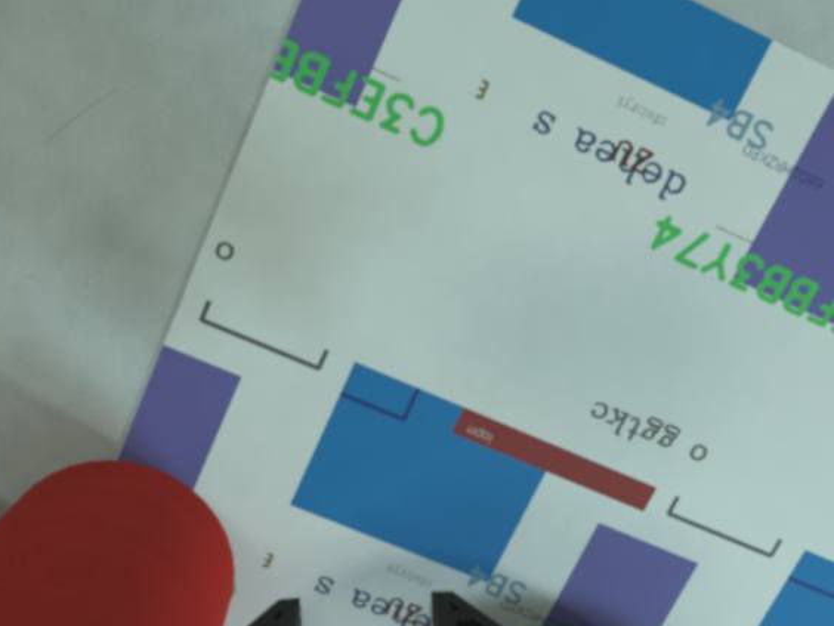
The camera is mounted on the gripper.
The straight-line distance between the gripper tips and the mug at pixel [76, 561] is 3 inches.
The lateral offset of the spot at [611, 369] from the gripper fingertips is 3 inches to the right.
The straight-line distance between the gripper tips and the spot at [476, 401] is 3 inches.
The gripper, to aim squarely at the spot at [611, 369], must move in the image up.
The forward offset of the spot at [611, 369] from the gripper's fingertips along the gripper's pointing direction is 3 inches.
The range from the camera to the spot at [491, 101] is 7 inches.
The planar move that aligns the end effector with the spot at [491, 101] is 1 inch to the right and 4 inches up.
